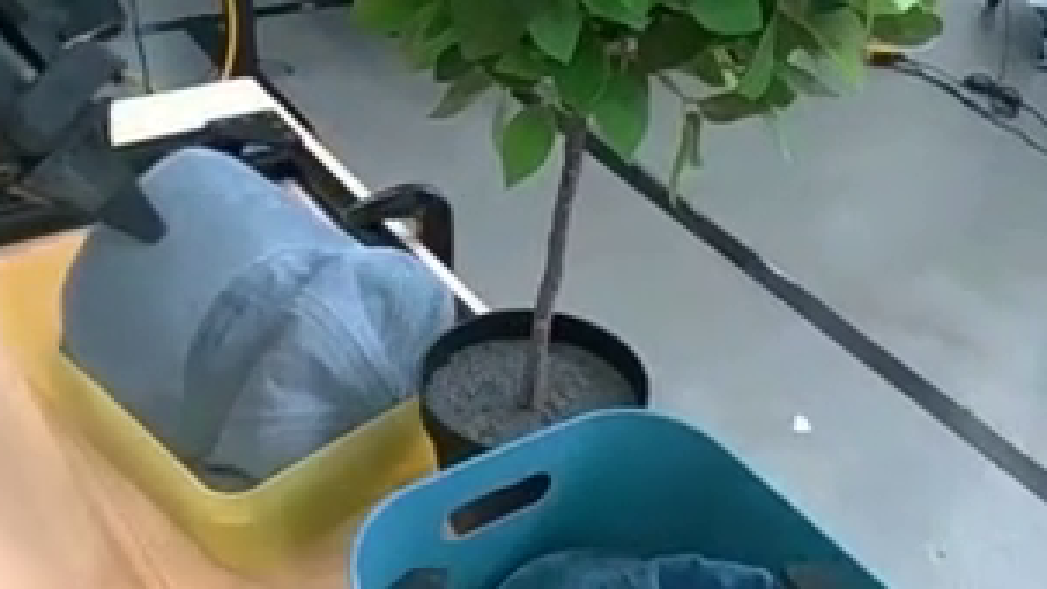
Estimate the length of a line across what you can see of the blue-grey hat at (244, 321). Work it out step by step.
Actual span ≈ 15.0 cm
Endpoints: (148, 429), (330, 225)
Span in pixels = √((330 - 148)² + (429 - 225)²) = 273 px
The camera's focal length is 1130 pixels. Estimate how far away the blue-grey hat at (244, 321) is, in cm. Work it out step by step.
Depth = focal length × actual span / span in pixels = 1130 × 15.0 / 273 = 62.1 cm
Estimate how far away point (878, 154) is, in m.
2.986
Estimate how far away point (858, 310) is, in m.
2.397
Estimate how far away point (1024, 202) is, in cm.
283.2
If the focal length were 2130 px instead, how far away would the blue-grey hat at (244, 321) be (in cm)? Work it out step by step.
Depth = focal length × actual span / span in pixels = 2130 × 15.0 / 273 = 117.0 cm
